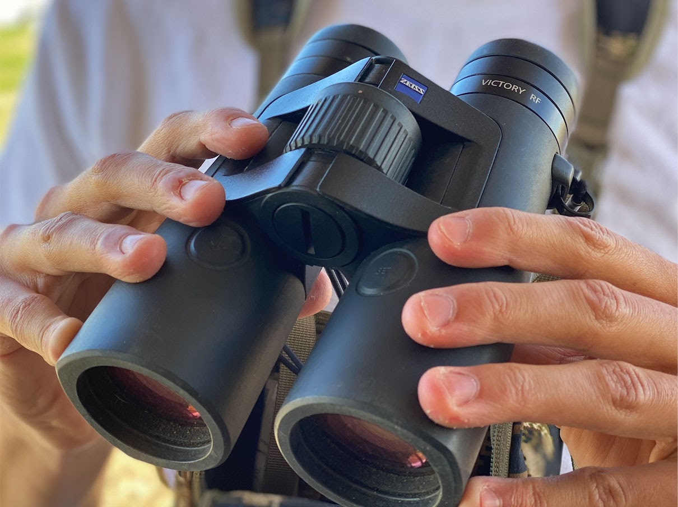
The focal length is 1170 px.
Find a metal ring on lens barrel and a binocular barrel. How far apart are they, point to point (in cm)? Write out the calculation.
Metal ring on lens barrel: pixel (142, 415), depth ≈ 34.7 cm
Binocular barrel: pixel (199, 317), depth ≈ 32.1 cm
Difference in the image plane ≈ 3.6 cm
Depth difference = 34.7 - 32.1 = 2.6 cm
Total distance = √(difference in the image plane² + depth difference²) = √(3.6² + 2.6²) = 4.4 cm
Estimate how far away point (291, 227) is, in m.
0.348
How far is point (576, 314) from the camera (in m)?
0.315
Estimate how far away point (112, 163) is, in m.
0.373
